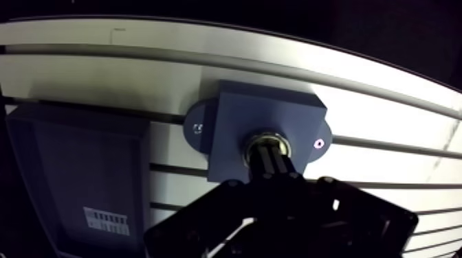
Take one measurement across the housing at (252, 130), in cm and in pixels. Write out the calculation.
Physical span: about 11.4 cm
Edges: (183, 132), (329, 128)
Span in pixels = sqrt((329 - 183)^2 + (132 - 128)^2) = 146 px
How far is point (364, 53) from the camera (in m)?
0.176
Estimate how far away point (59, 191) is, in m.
0.236
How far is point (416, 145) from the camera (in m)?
0.219
